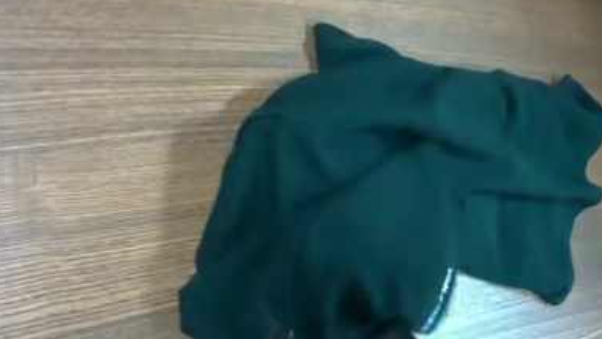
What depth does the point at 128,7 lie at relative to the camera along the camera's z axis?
1.135 feet

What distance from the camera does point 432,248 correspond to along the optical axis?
1.108 feet

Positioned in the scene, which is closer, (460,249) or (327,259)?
(327,259)

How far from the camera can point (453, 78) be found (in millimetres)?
421

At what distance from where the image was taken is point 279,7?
39.9 cm

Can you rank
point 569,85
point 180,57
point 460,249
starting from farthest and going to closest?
point 569,85 → point 460,249 → point 180,57

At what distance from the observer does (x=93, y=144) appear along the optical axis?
31.9 cm

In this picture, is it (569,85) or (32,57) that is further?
(569,85)

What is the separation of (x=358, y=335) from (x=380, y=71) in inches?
7.59

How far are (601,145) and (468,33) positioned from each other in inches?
8.68

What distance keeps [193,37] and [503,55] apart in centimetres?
32.2

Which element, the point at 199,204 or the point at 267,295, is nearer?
the point at 267,295

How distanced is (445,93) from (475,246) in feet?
0.437

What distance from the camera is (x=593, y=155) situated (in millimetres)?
551

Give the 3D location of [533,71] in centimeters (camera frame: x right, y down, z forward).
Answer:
(25.1, -10.6, 53.1)

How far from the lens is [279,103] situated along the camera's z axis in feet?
1.114

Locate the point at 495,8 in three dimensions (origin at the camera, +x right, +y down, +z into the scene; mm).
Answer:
(206, -170, 522)

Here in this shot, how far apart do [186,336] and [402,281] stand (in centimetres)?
13.8

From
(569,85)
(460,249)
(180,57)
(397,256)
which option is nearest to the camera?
(397,256)

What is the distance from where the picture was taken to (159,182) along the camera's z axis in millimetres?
332

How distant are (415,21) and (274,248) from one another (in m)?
0.270

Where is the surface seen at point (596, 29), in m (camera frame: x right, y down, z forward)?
(0.371, -0.176, 0.608)

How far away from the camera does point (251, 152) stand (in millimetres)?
318
